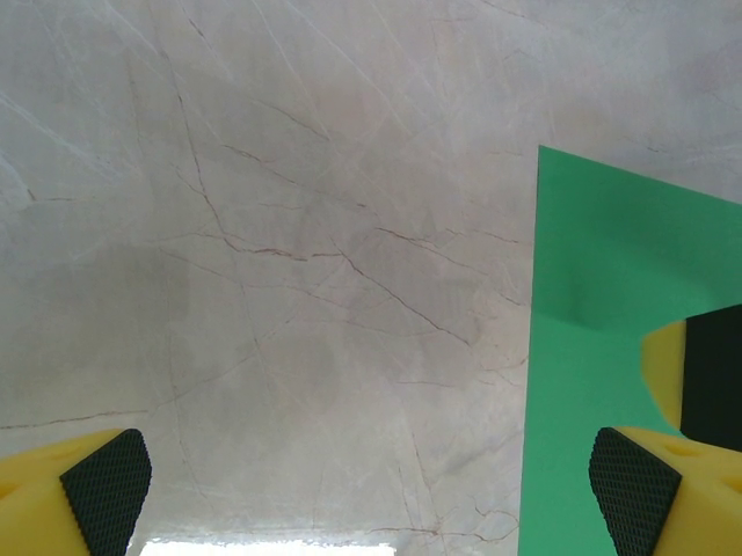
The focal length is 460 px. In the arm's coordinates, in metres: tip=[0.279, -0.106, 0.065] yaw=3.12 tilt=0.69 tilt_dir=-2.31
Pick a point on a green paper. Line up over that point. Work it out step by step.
Green paper: pixel (638, 254)
Where the gripper would land: (288, 404)
Gap right in the picture ≈ 0.169 m
Gap up in the picture ≈ 0.051 m
Picture right, in the arm's axes = (cos(yaw), sin(yaw)) = (cos(3.12), sin(3.12)) = (-1.000, 0.022)
Picture up, in the arm's axes = (-sin(yaw), cos(yaw)) = (-0.022, -1.000)
Move = gap right × picture right + gap up × picture up = 0.169 × (-1.000, 0.022) + 0.051 × (-0.022, -1.000) = (-0.170, -0.047) m
New position = tip + move = (0.279, -0.106) + (-0.170, -0.047) = (0.109, -0.153) m
Distance to move = √((-0.170)² + (-0.047)²) = 0.176 m
Lined up to begin with (within 0.02 m)? 0.176 ≥ 0.02, so no
